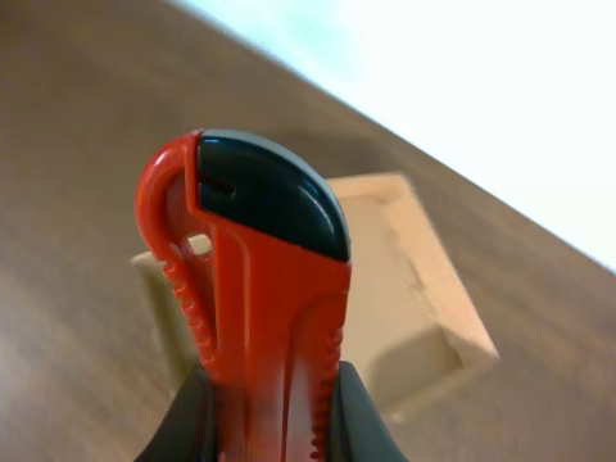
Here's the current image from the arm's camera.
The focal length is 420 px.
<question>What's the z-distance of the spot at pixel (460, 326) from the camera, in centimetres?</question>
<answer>Maybe 40.1 centimetres.</answer>
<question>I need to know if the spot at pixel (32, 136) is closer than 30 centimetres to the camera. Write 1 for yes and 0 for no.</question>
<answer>0</answer>
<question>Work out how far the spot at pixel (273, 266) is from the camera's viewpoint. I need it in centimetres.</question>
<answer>Approximately 7.3 centimetres.</answer>
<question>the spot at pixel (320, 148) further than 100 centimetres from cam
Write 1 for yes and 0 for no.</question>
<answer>0</answer>
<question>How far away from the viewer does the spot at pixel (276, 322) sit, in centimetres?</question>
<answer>That's 7.6 centimetres.</answer>
